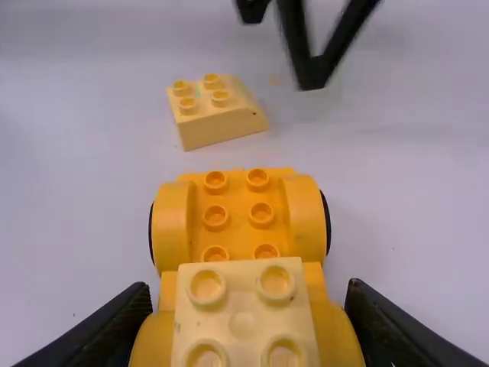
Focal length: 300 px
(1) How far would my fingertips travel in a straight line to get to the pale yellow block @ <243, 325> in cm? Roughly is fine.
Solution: 3 cm
